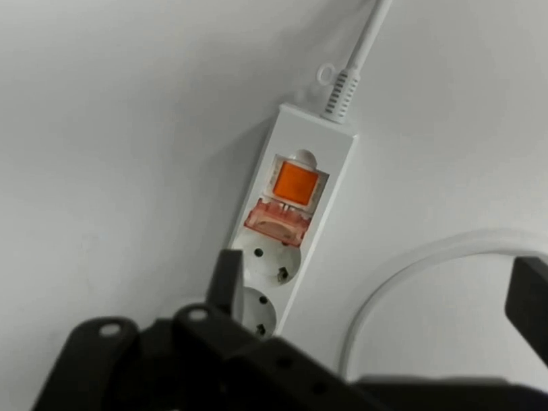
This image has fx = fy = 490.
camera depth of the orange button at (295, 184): 29.2 cm.
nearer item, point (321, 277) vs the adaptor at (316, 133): The adaptor at (316, 133).
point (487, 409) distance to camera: 8.8 cm.
